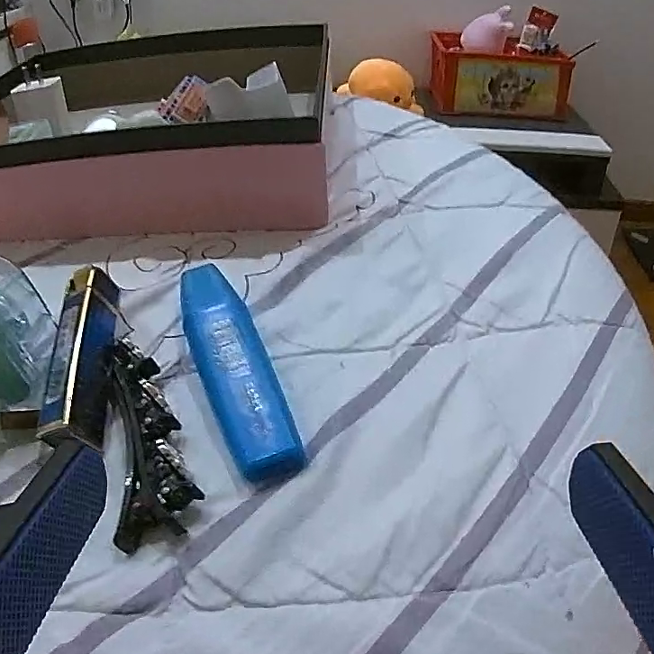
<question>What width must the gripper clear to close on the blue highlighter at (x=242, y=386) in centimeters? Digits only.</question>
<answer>2.4</answer>
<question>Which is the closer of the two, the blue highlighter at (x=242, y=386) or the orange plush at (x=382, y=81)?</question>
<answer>blue highlighter</answer>
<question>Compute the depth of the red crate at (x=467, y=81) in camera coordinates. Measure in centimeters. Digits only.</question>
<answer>117.3</answer>
